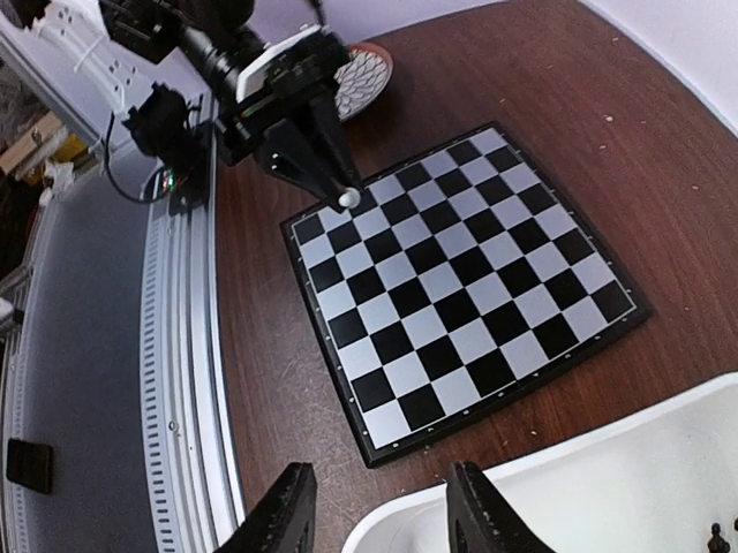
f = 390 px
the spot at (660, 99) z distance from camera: 0.398 metres
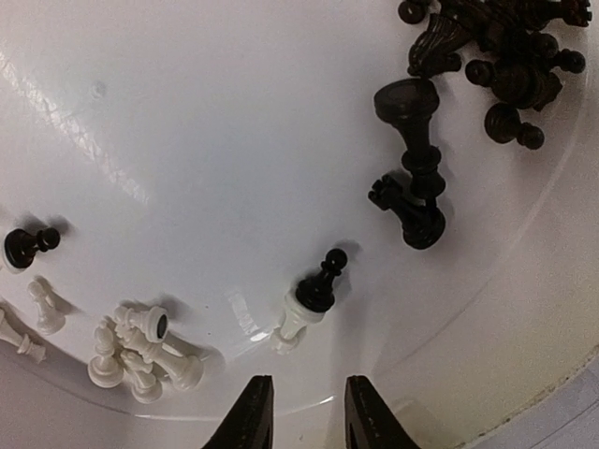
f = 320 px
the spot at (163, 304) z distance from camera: 0.123 metres
